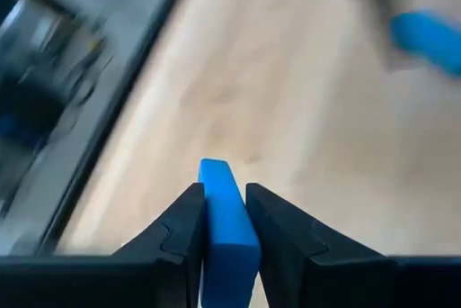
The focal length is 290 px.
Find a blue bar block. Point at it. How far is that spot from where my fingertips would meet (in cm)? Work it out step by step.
Where the fingertips would meet: pixel (222, 200), depth ≈ 11.0 cm
Blue bar block: pixel (425, 34), depth ≈ 25.4 cm
Forward = object depth - fingertip depth = 25.4 - 11.0 = 14.4 cm
Right of the fingertips ≈ 19.3 cm
Down from the fingertips ≈ -12.0 cm
Straight-line distance = √(forward² + right² + down²) = √(14.4² + 19.3² + (-12.0)²) = 26.9 cm
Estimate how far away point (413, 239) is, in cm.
21.3
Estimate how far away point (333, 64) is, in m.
0.304
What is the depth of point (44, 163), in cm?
224.1
